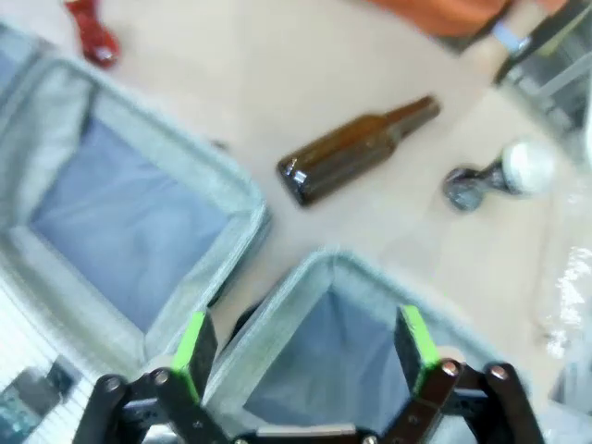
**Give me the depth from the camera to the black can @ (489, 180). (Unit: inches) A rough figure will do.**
approximately 11 inches

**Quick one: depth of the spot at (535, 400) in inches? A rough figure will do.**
approximately 13 inches

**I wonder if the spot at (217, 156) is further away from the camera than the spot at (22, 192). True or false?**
false

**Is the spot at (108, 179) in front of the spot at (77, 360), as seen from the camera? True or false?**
false

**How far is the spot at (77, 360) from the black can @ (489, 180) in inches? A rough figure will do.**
approximately 16 inches

